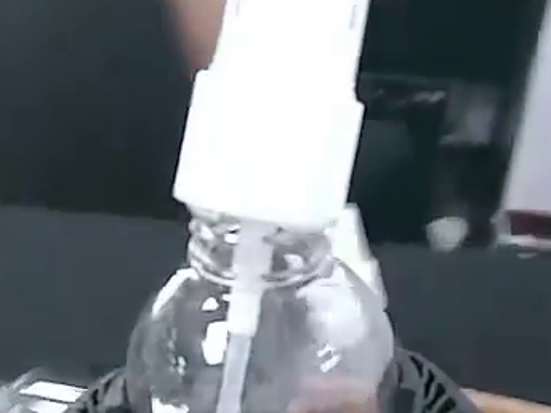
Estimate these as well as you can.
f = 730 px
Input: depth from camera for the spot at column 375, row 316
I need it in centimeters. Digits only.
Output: 11.4
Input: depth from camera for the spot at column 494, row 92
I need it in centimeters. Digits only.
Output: 190.5
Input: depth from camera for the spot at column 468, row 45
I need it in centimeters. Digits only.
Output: 185.9
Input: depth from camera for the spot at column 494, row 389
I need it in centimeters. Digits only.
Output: 35.2
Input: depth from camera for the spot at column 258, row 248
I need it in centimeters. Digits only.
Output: 10.2
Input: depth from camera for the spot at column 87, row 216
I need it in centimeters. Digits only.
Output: 50.2
